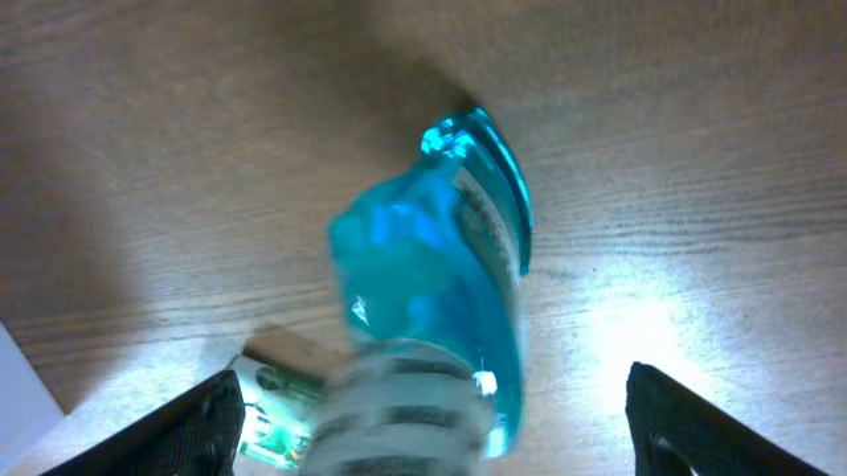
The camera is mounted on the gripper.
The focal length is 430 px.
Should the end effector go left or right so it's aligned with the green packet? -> left
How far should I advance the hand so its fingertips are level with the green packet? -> 12.0 cm
